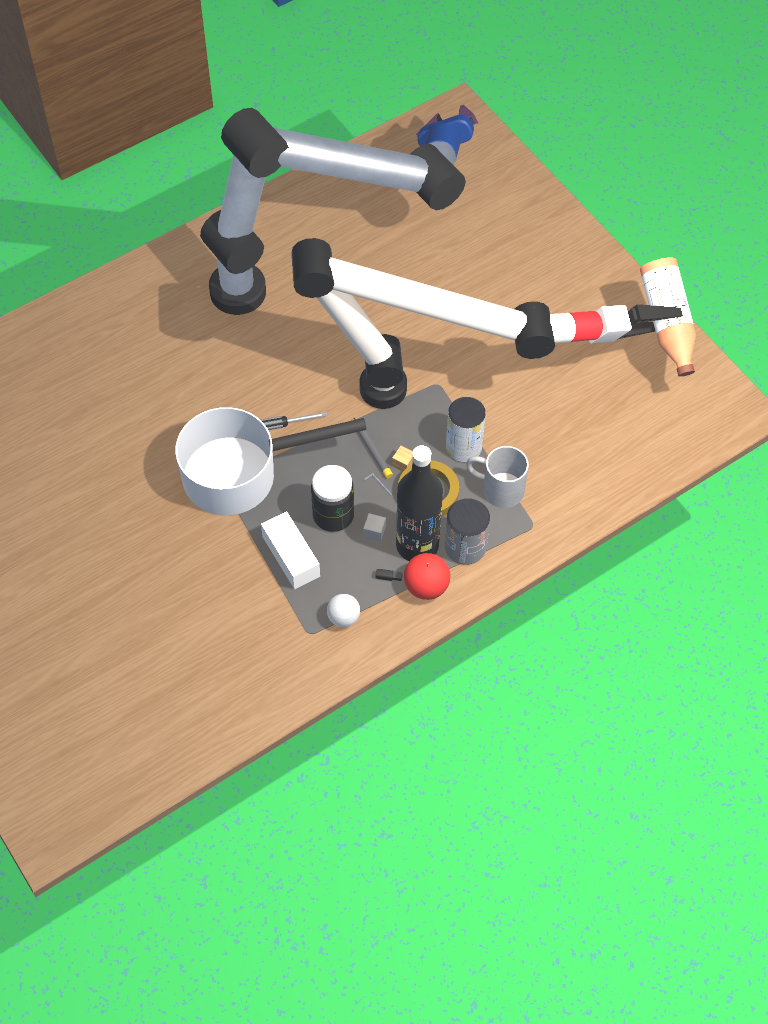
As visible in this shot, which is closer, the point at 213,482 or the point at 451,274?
the point at 213,482

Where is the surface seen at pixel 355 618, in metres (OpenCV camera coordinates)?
(-0.048, 0.180, 2.746)

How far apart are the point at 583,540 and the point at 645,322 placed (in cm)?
41.2

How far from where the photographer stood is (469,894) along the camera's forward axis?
346.7 cm

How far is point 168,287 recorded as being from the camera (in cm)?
314.0

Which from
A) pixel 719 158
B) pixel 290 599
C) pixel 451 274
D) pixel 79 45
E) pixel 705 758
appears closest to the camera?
pixel 290 599

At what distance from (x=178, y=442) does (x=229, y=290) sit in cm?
38.1

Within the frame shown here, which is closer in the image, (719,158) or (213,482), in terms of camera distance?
(213,482)

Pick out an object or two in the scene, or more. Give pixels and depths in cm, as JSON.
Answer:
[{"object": "block", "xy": [402, 458], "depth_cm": 291.1}, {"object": "marker", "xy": [375, 453], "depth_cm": 293.4}]

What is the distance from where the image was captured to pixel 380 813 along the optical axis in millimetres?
3556

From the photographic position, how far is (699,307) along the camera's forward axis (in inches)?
167.36

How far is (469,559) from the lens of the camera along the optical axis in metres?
2.818

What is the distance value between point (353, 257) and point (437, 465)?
0.519 meters

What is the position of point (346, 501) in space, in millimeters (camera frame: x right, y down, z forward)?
(-65, -18, 2790)

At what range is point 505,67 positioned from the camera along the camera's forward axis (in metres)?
4.677

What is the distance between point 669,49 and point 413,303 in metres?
2.376

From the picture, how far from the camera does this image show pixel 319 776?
11.805 ft

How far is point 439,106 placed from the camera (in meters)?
3.380
